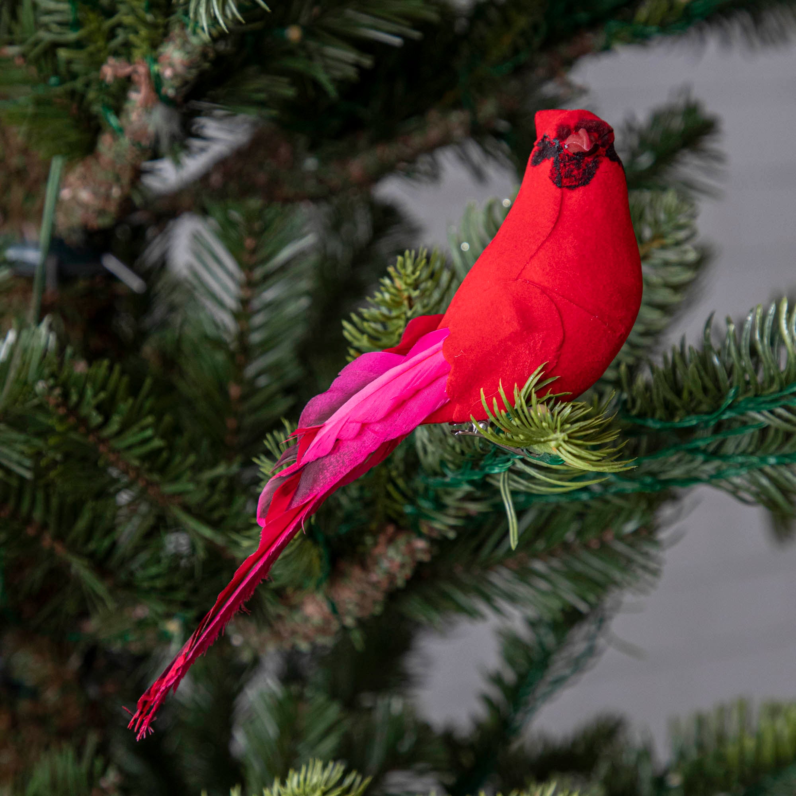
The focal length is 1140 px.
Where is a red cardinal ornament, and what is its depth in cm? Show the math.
Location: (464, 349)
Opposite edges: (129, 722), (621, 168)
Span in the image = sqrt((621 - 129)^2 + (722 - 168)^2) = 741 px
Actual span ≈ 18.5 cm
Depth = focal length * actual span / span in the image = 1140 * 18.5 / 741 = 28.5 cm
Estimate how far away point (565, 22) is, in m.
0.422
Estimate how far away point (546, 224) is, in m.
0.287
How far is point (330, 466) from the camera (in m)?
0.274
